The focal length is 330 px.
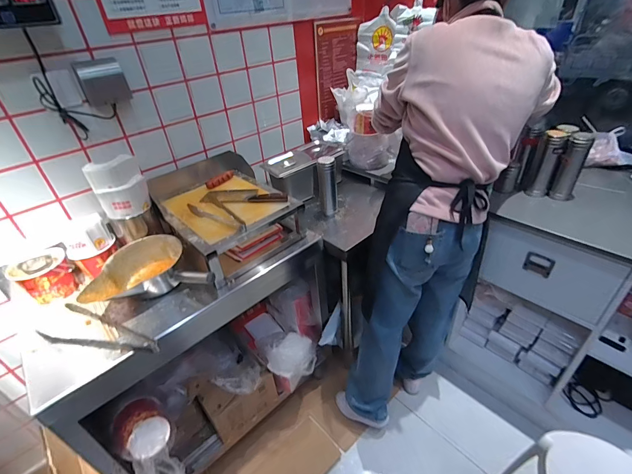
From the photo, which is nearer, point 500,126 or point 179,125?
point 500,126

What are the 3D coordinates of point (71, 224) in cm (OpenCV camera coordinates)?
(-74.0, -3.8, 98.9)

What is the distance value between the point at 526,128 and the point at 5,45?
1.400m

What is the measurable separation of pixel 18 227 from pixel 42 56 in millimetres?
456

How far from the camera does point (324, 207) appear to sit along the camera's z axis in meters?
1.159

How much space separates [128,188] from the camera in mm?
907

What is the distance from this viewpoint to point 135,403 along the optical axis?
91.8cm

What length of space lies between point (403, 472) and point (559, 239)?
0.978 metres

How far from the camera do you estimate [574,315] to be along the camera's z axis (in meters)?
0.981

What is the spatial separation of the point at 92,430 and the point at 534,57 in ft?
4.525

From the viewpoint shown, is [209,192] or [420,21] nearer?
[209,192]

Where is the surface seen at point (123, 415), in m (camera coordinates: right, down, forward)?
(-0.523, 0.487, 0.891)

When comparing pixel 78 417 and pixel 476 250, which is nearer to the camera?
pixel 78 417

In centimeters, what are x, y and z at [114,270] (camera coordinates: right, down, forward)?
(-55.7, 9.2, 90.4)

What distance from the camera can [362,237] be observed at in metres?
1.036

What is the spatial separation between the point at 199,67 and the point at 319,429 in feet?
4.571

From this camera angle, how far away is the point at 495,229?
1024 mm

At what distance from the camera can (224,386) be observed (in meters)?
1.031

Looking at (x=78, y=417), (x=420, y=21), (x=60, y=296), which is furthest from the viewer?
(x=420, y=21)

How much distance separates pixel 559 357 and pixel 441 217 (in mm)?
807

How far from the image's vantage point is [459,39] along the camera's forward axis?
759 millimetres

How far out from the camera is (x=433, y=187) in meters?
0.844

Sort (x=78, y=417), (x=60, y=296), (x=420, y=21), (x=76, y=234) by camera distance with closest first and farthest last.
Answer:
(x=78, y=417) → (x=60, y=296) → (x=76, y=234) → (x=420, y=21)
